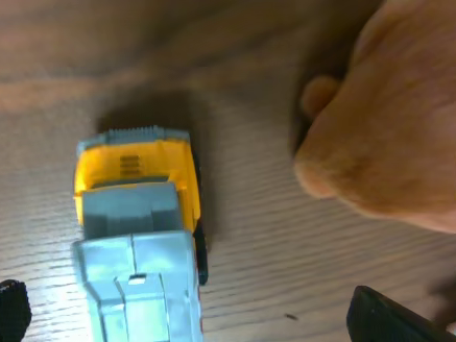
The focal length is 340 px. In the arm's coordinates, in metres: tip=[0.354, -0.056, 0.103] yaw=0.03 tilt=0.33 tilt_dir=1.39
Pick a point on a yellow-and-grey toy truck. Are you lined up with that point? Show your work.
Yellow-and-grey toy truck: pixel (140, 260)
Going straight down, the gripper lands at: (177, 267)
Error right in the picture ≈ -0.014 m
Error up in the picture ≈ 0.003 m
Picture right, in the arm's axes = (cos(yaw), sin(yaw)) = (cos(0.03), sin(0.03)) = (1.000, 0.030)
Picture up, in the arm's axes = (-sin(yaw), cos(yaw)) = (-0.030, 1.000)
Move = error right × picture right + error up × picture up = -0.014 × (1.000, 0.030) + 0.003 × (-0.030, 1.000) = (-0.014, 0.003) m
New position = tip + move = (0.354, -0.056) + (-0.014, 0.003) = (0.340, -0.053) m
Length of the move = √((-0.014)² + 0.003²) = 0.014 m
Lined up (within 0.02 m)? 0.014 < 0.02, so yes
